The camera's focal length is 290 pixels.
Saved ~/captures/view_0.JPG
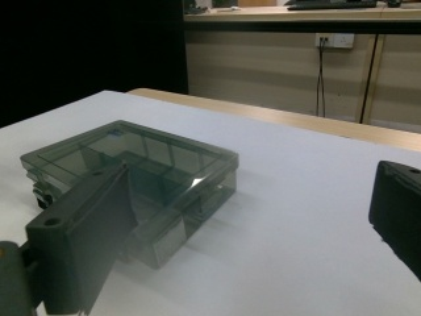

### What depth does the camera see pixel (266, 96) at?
About 166 cm

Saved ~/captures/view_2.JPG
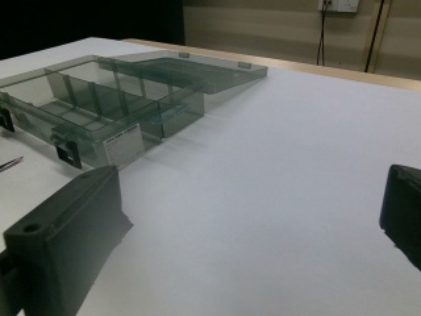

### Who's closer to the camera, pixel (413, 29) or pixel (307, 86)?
Pixel (307, 86)

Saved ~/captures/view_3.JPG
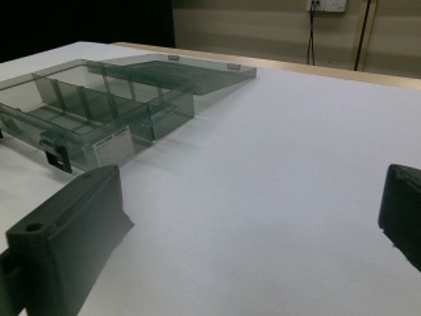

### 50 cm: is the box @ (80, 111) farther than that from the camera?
No

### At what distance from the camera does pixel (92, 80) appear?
About 40 cm

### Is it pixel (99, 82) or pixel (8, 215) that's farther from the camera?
Pixel (99, 82)

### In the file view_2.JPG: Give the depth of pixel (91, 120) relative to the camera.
About 32 cm

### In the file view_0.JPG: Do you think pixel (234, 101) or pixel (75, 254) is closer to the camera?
Pixel (75, 254)

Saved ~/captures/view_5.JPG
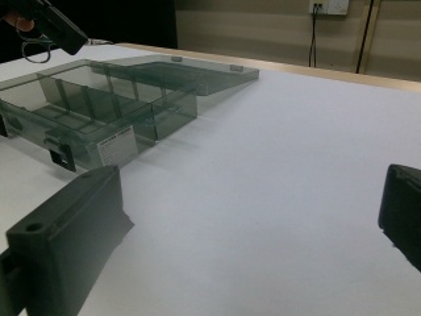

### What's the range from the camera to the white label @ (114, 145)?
About 23 cm

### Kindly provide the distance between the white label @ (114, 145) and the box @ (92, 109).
About 11 cm

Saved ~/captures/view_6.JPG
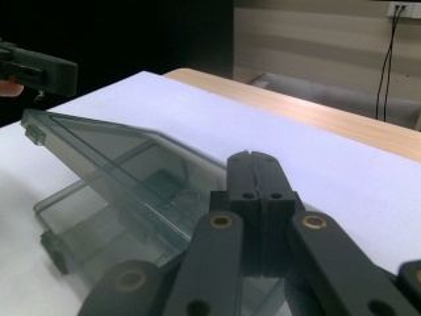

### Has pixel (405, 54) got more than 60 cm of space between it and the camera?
Yes

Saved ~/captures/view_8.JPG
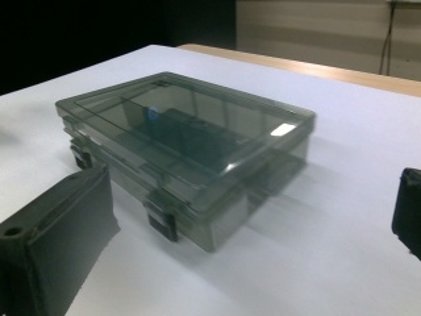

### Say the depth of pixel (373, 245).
About 18 cm

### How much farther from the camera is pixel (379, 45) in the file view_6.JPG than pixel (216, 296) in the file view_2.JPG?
108 cm

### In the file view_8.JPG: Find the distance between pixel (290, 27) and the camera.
About 149 cm

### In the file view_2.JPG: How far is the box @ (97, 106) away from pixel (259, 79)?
About 21 cm

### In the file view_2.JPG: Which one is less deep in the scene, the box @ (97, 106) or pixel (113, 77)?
The box @ (97, 106)

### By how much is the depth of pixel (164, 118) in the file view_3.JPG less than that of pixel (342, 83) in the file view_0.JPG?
116 cm

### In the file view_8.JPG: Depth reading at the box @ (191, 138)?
About 25 cm

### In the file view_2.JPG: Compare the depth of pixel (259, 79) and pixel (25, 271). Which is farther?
Pixel (259, 79)

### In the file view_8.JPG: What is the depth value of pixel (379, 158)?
About 24 cm

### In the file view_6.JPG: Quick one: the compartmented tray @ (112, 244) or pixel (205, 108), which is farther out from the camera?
Pixel (205, 108)

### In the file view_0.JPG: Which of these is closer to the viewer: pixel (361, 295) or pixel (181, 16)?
Pixel (361, 295)

